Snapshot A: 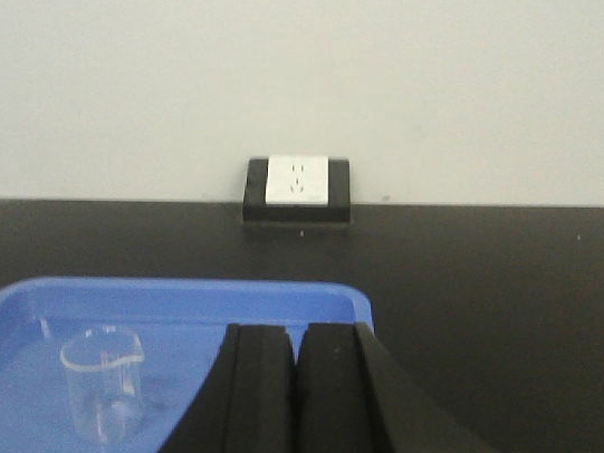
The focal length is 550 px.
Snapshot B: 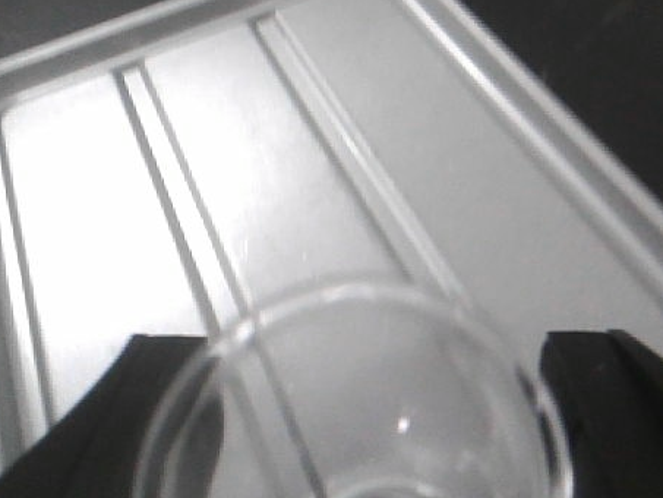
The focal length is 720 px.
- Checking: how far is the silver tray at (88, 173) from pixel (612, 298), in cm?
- Around 13.9 cm.
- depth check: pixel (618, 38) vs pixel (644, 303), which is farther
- pixel (618, 38)
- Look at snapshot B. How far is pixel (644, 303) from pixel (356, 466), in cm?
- About 7.3 cm apart.
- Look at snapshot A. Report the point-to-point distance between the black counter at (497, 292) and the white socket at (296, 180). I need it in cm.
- Around 31.8 cm, point to point.
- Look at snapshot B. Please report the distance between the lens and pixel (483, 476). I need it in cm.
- About 12.3 cm from the camera.
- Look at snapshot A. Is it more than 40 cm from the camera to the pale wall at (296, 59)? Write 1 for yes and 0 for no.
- 1
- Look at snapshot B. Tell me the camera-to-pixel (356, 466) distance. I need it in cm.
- I'd estimate 15.8 cm.
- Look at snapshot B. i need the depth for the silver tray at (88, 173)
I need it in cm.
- Roughly 20.2 cm from the viewpoint.
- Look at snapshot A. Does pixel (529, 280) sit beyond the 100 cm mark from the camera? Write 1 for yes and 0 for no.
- 0
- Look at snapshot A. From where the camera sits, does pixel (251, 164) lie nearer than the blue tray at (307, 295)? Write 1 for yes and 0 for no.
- 0
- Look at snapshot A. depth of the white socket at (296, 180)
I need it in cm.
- It's roughly 76.7 cm from the lens.
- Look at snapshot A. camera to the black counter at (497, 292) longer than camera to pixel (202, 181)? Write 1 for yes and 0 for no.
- 0
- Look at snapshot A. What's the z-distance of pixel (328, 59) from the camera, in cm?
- Pixel (328, 59) sits about 75.1 cm away.
